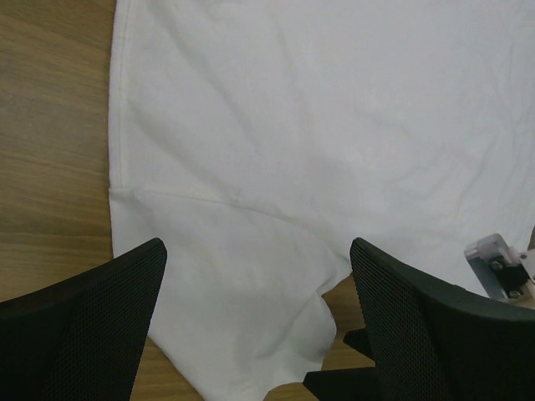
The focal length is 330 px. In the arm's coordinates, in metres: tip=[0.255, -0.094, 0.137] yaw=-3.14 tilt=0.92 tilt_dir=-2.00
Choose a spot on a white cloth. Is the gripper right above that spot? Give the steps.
White cloth: at (282, 129)
Where the gripper would land: (185, 219)
Error right in the picture: about 0.087 m
Error up in the picture: about 0.076 m
Picture right, in the arm's axes = (cos(yaw), sin(yaw)) = (cos(-3.14), sin(-3.14)) = (-1.000, -0.002)
Picture up, in the arm's axes = (-sin(yaw), cos(yaw)) = (0.002, -1.000)
Move = error right * picture right + error up * picture up = 0.087 * (-1.000, -0.002) + 0.076 * (0.002, -1.000) = (-0.087, -0.076) m
New position = tip + move = (0.255, -0.094) + (-0.087, -0.076) = (0.168, -0.170) m
Distance to move = sqrt((-0.087)^2 + (-0.076)^2) = 0.116 m
Lined up (within 0.02 m)? 0.116 >= 0.02, so no
